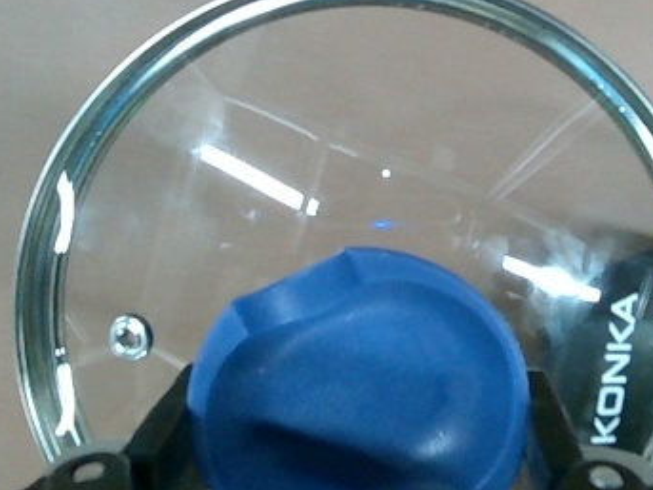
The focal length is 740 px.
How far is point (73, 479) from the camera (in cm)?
11.0
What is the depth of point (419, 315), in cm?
12.5
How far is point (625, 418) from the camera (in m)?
0.18
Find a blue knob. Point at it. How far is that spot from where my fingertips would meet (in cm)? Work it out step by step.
Where the fingertips would meet: at (365, 428), depth ≈ 16.4 cm
Blue knob: at (356, 399), depth ≈ 12.6 cm
Forward = object depth − fingertip depth = 12.6 − 16.4 = -3.8 cm
Right of the fingertips ≈ 0.1 cm
Down from the fingertips ≈ -2.0 cm
Straight-line distance = √(forward² + right² + down²) = √((-3.8)² + 0.1² + (-2.0)²) = 4.3 cm
